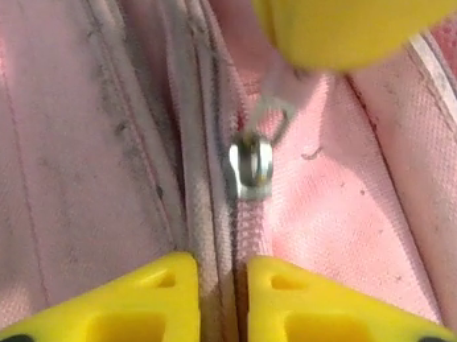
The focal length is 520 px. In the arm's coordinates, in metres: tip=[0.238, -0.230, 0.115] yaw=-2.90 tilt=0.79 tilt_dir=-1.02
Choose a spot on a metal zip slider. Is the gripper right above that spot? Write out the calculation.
Metal zip slider: pixel (250, 167)
Spot straight below the gripper: (225, 283)
Gap right in the picture ≈ 0.005 m
Gap up in the picture ≈ 0.021 m
Picture right, in the arm's axes = (cos(yaw), sin(yaw)) = (cos(-2.90), sin(-2.90)) = (-0.971, -0.239)
Picture up, in the arm's axes = (-sin(yaw), cos(yaw)) = (0.239, -0.971)
Move = gap right · picture right + gap up · picture up = 0.005 · (-0.971, -0.239) + 0.021 · (0.239, -0.971) = (0.000, -0.022) m
Goal = tip + move = (0.238, -0.230) + (0.000, -0.022) = (0.238, -0.252) m
Length of the move = √(0.000² + (-0.022)²) = 0.022 m
Lined up (within 0.02 m)? 0.022 ≥ 0.02, so no
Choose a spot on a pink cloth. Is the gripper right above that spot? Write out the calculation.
Pink cloth: pixel (45, 169)
Spot straight below the gripper: (225, 283)
Gap right in the picture ≈ -0.046 m
Gap up in the picture ≈ 0.024 m
Picture right, in the arm's axes = (cos(yaw), sin(yaw)) = (cos(-2.90), sin(-2.90)) = (-0.971, -0.239)
Picture up, in the arm's axes = (-sin(yaw), cos(yaw)) = (0.239, -0.971)
Move = gap right · picture right + gap up · picture up = -0.046 · (-0.971, -0.239) + 0.024 · (0.239, -0.971) = (0.050, -0.012) m
Goal = tip + move = (0.238, -0.230) + (0.050, -0.012) = (0.288, -0.242) m
Length of the move = √(0.050² + (-0.012)²) = 0.051 m
Lined up (within 0.02 m)? 0.051 ≥ 0.02, so no
